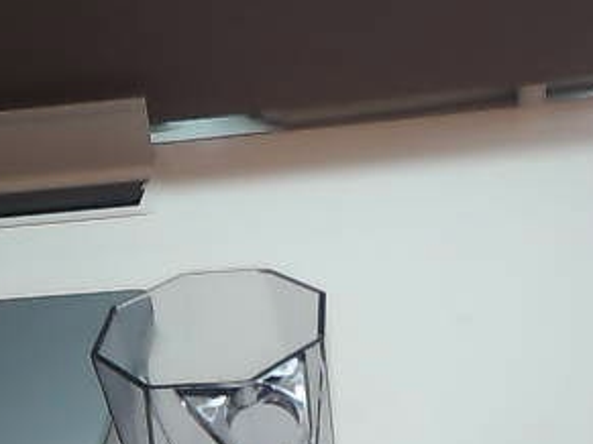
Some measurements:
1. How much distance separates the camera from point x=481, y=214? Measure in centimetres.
Approx. 61.1 cm.
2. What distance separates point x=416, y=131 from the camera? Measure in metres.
Approx. 0.771 m.
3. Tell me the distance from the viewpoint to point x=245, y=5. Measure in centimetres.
Approx. 73.6 cm.
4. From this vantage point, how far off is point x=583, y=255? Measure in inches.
Approx. 21.4 in.
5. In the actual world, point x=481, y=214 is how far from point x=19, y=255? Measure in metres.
Approx. 0.311 m.
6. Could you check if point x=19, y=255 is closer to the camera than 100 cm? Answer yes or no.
Yes.
